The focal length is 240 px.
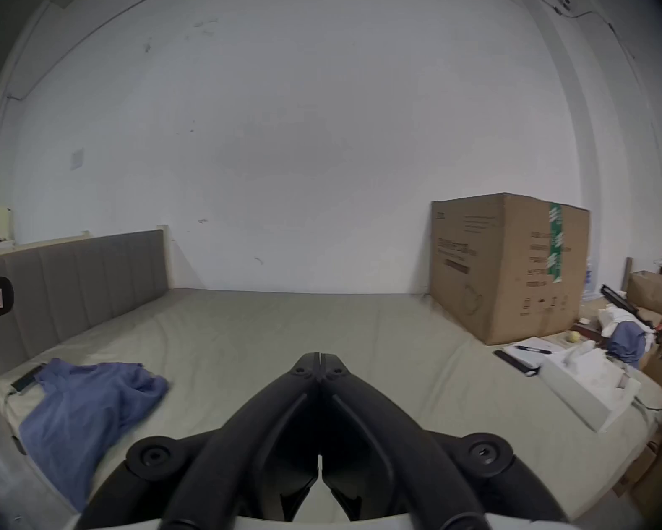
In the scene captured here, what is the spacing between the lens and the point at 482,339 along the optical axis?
2.310 ft

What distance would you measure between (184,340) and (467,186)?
1505 mm

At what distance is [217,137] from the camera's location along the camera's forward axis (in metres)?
1.111

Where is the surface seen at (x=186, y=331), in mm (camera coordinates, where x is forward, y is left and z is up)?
(725, 510, -241)

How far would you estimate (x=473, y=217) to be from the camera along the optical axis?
79.3cm

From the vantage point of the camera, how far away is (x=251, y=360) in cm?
60.8

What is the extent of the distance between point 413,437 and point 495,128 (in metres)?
1.664

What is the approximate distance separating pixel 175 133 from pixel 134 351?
125.1 cm

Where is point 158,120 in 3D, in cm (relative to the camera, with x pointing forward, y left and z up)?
(107.0, 109.5, 92.2)

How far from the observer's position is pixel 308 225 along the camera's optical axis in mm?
1211

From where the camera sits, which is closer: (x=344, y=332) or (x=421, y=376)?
(x=421, y=376)

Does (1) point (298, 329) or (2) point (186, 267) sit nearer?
(1) point (298, 329)

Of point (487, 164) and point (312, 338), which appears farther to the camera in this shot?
point (487, 164)

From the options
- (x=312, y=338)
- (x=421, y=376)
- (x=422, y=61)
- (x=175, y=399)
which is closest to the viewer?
(x=175, y=399)

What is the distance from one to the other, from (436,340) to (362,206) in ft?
2.441

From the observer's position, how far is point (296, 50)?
1.010 meters

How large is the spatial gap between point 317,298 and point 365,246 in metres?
0.360

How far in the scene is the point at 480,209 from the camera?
0.738 meters

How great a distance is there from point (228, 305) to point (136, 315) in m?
0.433

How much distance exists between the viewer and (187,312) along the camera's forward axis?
89.8cm

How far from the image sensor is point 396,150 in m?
1.135

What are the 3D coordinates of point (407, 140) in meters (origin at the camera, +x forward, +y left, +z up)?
(1.122, -0.418, 0.655)

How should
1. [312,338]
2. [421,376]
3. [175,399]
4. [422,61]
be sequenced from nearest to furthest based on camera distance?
[175,399] < [421,376] < [312,338] < [422,61]
